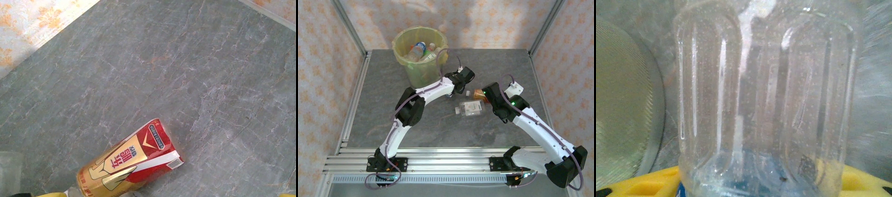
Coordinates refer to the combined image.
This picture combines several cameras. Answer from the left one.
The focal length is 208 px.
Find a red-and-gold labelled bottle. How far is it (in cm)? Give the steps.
Position in the image: (127, 164)
Opposite edges: (80, 192), (171, 139)
Apparent size = √((171 - 80)² + (192 - 139)²) = 105 px
Physical size ≈ 13.5 cm
Depth = focal length · physical size / apparent size = 208 · 13.5 / 105 = 26.7 cm
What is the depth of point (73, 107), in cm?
40.3
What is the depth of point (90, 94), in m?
0.41
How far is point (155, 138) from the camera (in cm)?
26.5
